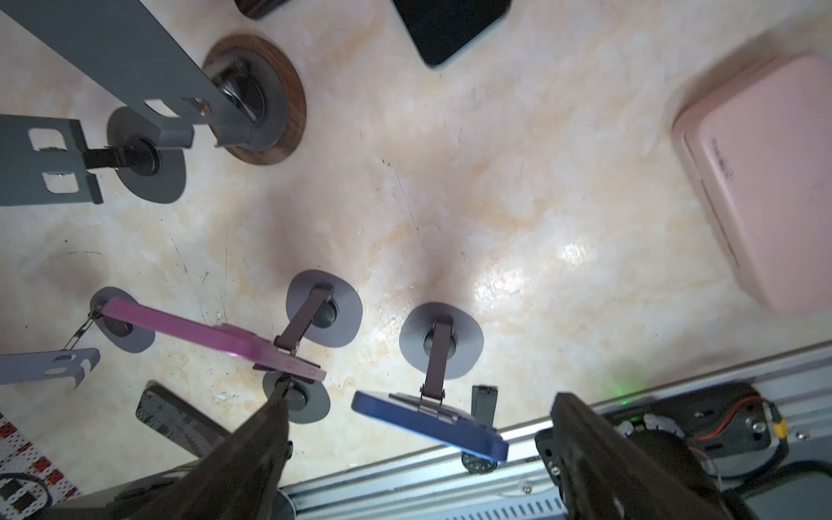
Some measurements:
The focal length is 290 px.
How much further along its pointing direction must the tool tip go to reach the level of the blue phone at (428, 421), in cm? 1.6 cm
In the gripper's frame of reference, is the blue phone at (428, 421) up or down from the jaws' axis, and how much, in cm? 2.3 cm down
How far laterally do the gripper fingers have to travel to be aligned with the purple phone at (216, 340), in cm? 8.4 cm to the left
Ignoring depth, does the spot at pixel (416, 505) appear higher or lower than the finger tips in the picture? lower
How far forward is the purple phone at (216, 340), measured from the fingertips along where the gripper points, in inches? 1.3 in
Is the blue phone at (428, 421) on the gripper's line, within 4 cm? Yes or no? yes
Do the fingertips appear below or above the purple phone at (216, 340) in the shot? below
